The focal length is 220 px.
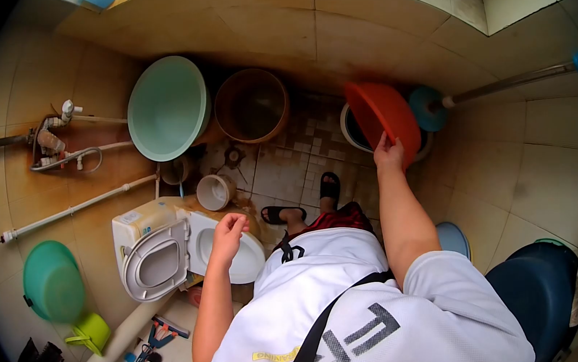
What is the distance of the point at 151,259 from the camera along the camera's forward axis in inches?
30.20

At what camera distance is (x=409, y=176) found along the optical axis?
3.704 feet

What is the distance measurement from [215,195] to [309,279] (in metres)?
1.169

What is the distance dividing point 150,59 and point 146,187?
692 mm

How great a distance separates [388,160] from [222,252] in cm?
43.8

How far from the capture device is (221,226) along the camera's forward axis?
47.5 centimetres

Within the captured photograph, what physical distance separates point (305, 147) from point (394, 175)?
2.664 ft

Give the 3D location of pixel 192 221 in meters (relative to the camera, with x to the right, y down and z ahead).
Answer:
(-0.479, 0.198, 1.023)

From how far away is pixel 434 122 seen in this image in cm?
60.9

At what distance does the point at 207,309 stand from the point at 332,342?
12.18 inches

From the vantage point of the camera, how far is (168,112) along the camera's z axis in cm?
78.2

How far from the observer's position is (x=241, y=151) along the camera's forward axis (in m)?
1.325

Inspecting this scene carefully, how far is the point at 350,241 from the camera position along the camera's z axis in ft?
1.563

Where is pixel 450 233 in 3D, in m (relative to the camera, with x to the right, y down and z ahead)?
(0.564, 0.180, 0.616)

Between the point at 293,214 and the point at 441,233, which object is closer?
the point at 441,233

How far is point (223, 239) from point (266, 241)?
3.182 feet

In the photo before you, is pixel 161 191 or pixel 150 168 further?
pixel 161 191

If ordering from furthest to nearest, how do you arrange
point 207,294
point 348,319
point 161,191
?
point 161,191 → point 207,294 → point 348,319

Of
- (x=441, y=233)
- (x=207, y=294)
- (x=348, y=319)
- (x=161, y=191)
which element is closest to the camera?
(x=348, y=319)

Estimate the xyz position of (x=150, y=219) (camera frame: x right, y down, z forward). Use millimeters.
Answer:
(-615, 165, 841)

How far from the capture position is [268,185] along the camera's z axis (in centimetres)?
131.8

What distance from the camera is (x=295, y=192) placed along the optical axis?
130.0cm

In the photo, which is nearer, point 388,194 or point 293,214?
point 388,194
